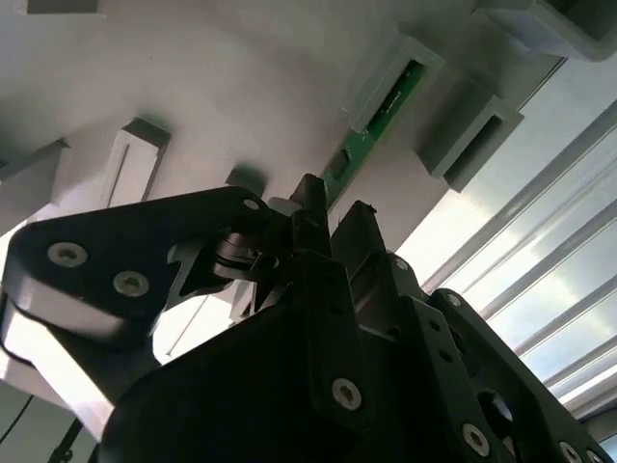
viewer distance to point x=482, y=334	10.9 centimetres.
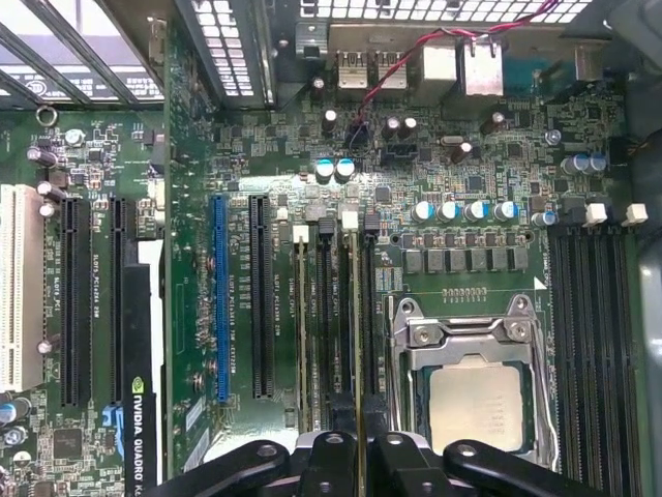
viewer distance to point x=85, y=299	18.0 centimetres.
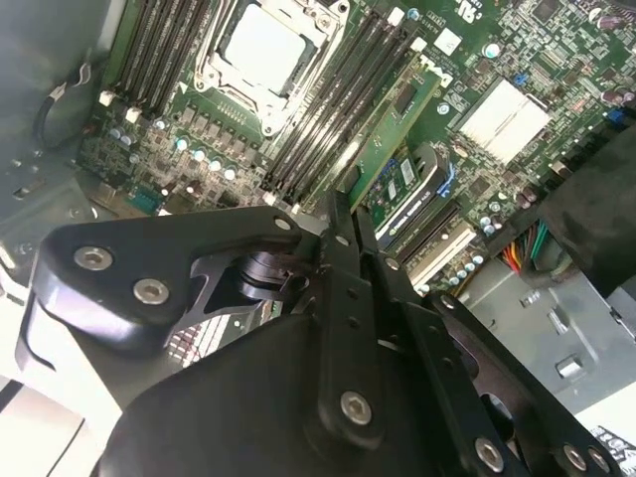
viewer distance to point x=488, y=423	7.4 centimetres.
